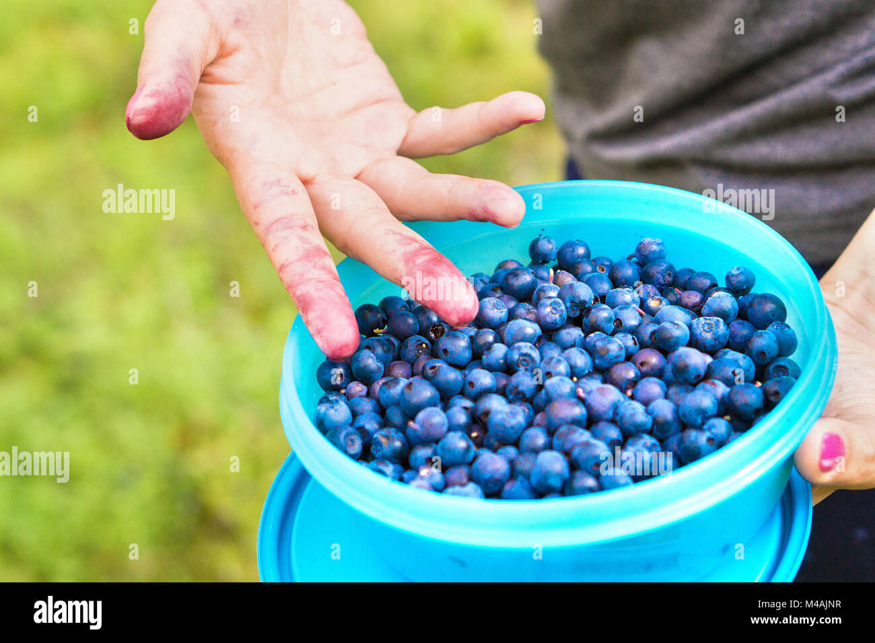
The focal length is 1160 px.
### What's nearer the camera in this picture, the blue plastic bucket or the pile of blueberries?
the blue plastic bucket

### What's the range from the camera to the blue bucket lid (centimeters)?
39.8cm

### If you measured the pile of blueberries with a tape, what would you get along its longest side (centimeters)?
16.4cm

### Before I go further, how long is the blue bucket lid (centimeters)?
18.0cm

